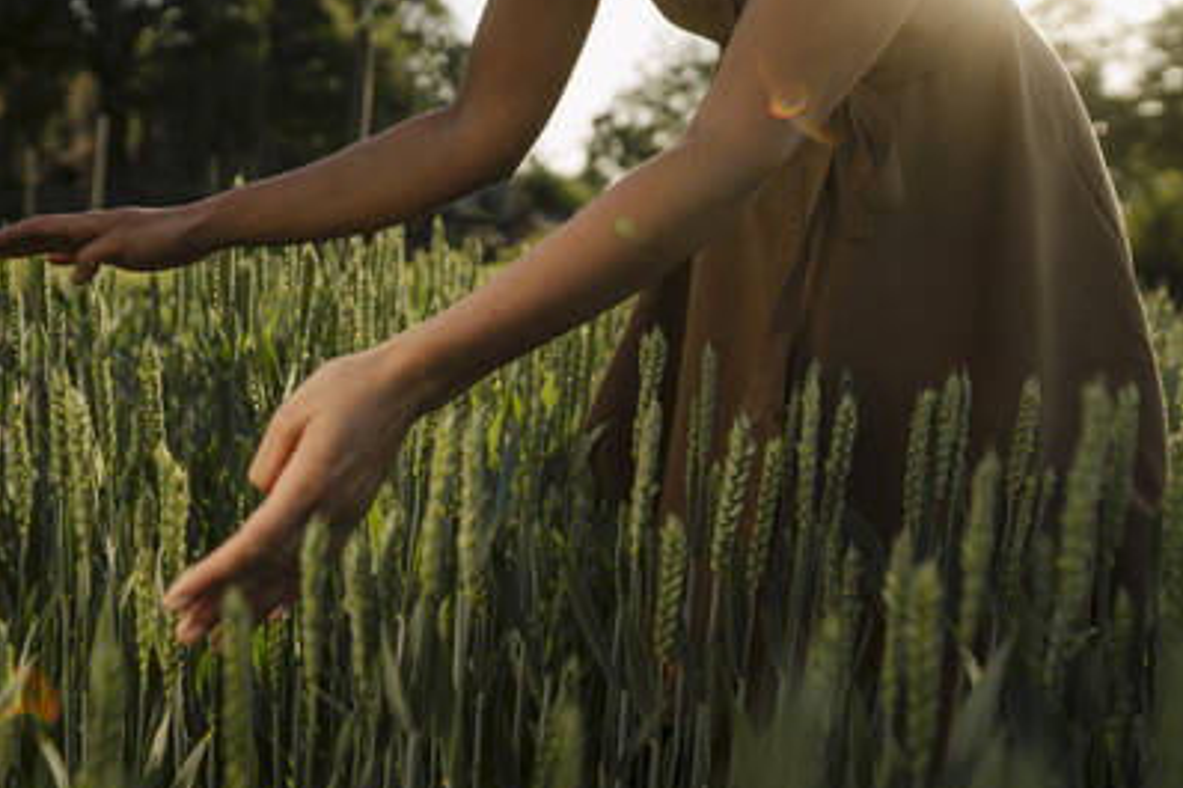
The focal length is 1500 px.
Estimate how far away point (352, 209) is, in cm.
85.3
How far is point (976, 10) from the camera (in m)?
0.839
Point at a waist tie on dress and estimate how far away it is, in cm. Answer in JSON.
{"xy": [836, 197], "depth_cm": 86.3}
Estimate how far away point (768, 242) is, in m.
0.911
